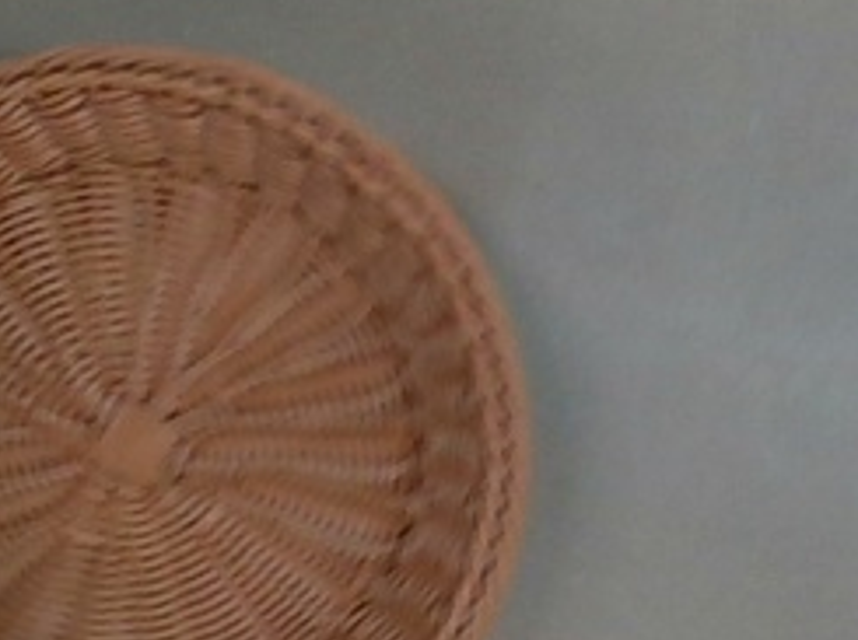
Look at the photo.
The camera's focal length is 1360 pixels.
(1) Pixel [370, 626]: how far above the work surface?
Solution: Its height is 2.3 cm.
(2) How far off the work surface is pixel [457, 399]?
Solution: Its height is 3.6 cm.
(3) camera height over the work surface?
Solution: It's 53.9 cm up.
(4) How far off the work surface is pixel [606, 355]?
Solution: It's 0.0 cm up.
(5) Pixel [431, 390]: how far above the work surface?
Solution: Its height is 2.5 cm.
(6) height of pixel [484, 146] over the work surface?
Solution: Its height is 0.0 cm.
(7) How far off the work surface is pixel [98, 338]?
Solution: Its height is 1.5 cm.
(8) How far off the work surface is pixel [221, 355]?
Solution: Its height is 1.5 cm.
